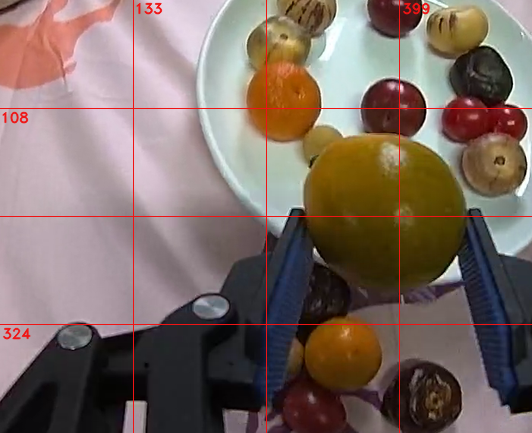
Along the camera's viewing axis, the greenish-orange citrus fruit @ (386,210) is 100 mm out.
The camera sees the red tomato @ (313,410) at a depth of 225 mm.
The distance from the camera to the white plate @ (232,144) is 272 mm.
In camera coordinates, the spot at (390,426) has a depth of 242 mm.
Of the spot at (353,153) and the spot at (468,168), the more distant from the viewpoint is the spot at (468,168).
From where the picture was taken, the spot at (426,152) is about 107 mm away.
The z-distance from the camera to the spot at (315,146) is 266 mm.
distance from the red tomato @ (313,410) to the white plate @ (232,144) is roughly 154 mm
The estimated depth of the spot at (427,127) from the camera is 300 mm.
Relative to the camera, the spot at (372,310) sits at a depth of 263 mm.
